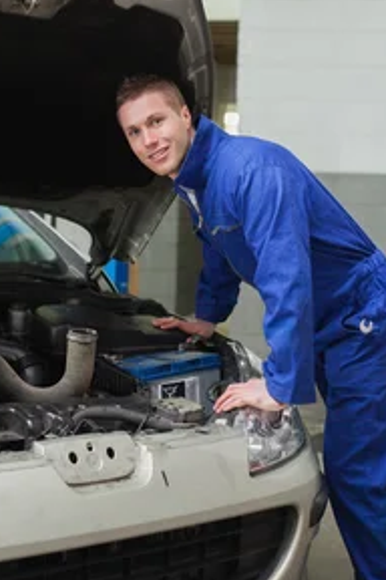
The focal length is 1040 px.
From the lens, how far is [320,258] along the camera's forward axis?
2651 millimetres

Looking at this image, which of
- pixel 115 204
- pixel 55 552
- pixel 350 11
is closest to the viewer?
pixel 55 552

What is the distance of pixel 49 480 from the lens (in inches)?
77.7

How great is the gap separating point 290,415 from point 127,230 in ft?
3.63

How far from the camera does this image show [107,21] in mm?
2614

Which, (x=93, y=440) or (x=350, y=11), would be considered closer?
(x=93, y=440)

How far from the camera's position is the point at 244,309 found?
7.10m

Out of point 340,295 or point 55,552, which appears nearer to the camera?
point 55,552

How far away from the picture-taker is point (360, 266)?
269 cm

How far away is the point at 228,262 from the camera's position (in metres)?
2.87

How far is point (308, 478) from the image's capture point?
2373mm

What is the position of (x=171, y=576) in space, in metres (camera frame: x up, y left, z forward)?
(-0.57, 0.04, 2.16)

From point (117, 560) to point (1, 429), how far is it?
38 centimetres

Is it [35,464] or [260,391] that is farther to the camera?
[260,391]

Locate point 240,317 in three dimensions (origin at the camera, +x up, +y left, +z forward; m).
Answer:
(-0.18, -0.32, 7.12)

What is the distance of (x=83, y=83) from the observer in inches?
115

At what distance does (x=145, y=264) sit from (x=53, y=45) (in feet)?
19.2

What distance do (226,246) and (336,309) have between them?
0.34m

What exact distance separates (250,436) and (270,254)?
0.40m

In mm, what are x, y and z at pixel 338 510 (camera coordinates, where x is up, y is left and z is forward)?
(-574, -382, 2783)

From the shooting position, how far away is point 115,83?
2931mm

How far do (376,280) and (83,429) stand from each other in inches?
34.7

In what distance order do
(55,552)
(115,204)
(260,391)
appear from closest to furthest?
1. (55,552)
2. (260,391)
3. (115,204)
